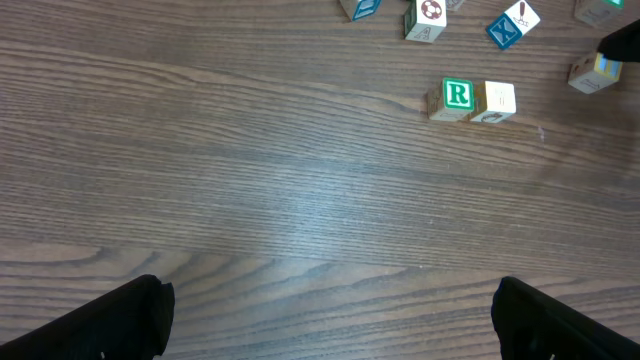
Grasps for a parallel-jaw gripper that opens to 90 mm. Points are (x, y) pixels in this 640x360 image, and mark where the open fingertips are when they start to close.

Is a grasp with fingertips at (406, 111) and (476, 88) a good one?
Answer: No

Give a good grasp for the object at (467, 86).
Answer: [[442, 71], [448, 139]]

